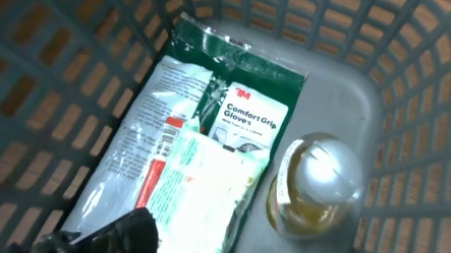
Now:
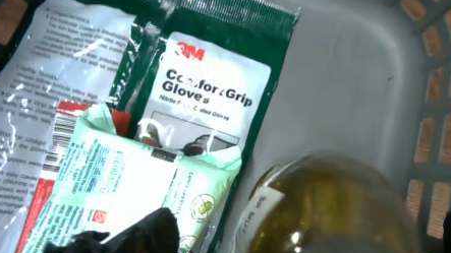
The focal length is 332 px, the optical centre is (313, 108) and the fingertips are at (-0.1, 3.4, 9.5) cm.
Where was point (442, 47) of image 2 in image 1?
[391, 100]
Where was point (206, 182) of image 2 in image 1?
[250, 166]
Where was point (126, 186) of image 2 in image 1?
[207, 163]
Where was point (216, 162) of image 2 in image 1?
[254, 157]
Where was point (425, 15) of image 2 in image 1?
[382, 81]
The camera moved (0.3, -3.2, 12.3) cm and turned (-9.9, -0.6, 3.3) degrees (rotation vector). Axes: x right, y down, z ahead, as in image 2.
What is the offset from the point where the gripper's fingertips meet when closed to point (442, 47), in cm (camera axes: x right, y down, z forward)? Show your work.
Same point in image 1: (391, 100)
Lens distortion: small
With the camera's turn undone = (391, 100) rotated by (9.9, 0.6, -3.3) degrees = (394, 37)
Shift in x = 394 - 442 = -48 px
Pixels from centre = 394 - 313 = 81 px
Depth = (focal length · move right - pixels from centre · move ahead) / shift = (332 · 0.3 - 81 · 12.3) / (-48) = (99.6 - 996.3) / (-48) = -896.7 / (-48) = 18.7 cm
Right of the camera = (x - centre x) · depth / focal length = (442 - 313) · 18.7 / 332 = 7.3 cm
Down from the camera = (y - centre y) · depth / focal length = (47 - 108) · 18.7 / 332 = -3.4 cm
Offset = (right, down, depth) - fingertips = (7.3, -3.4, 18.7) - (-0.1, 3.4, 9.5) = (7.4, -6.8, 9.2) cm
Would the fingertips close on that exact spot? no
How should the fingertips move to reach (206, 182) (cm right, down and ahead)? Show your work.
Same point in image 1: (250, 166)
Lens distortion: small
With the camera's turn undone = (250, 166) rotated by (9.9, 0.6, -3.3) degrees = (256, 111)
Shift in y = 111 - 182 = -71 px
Pixels from centre = 111 - 108 = 3 px
Depth = (focal length · move down - pixels from centre · move ahead) / shift = (332 · (-3.2) - 3 · 12.3) / (-71) = (-1062.4 - 36.9) / (-71) = -1099.3 / (-71) = 15.5 cm
Right of the camera = (x - centre x) · depth / focal length = (206 - 313) · 15.5 / 332 = -5.0 cm
Down from the camera = (y - centre y) · depth / focal length = (182 - 108) · 15.5 / 332 = 3.5 cm
Offset = (right, down, depth) - fingertips = (-5.0, 3.5, 15.5) - (-0.1, 3.4, 9.5) = (-4.9, 0.1, 6.0) cm
Would the fingertips close on that exact spot? no
